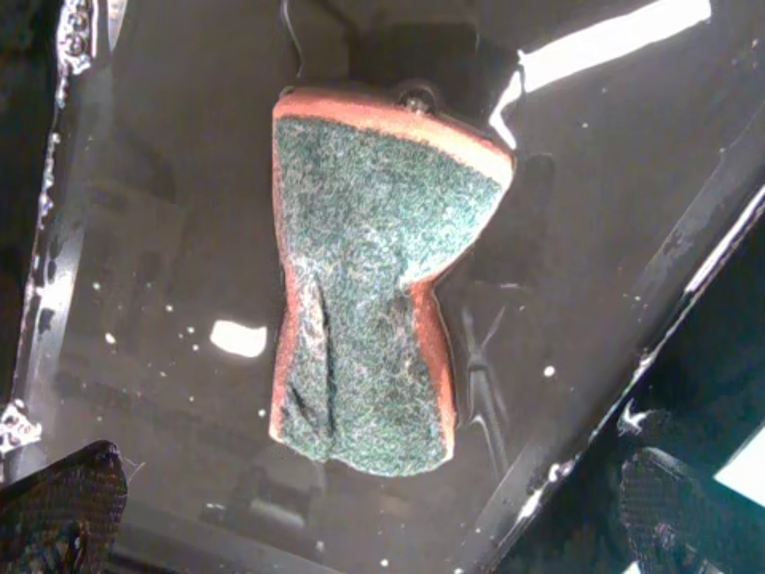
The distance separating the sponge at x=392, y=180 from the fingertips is 6 cm.
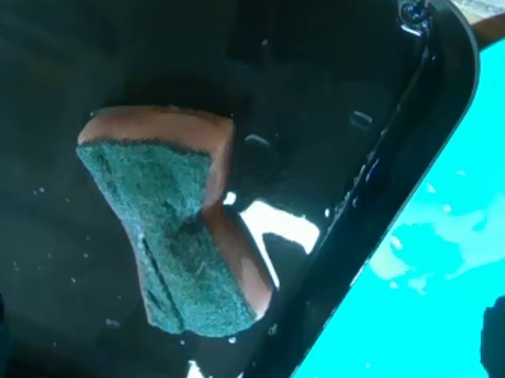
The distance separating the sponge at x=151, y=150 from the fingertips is 8 cm.
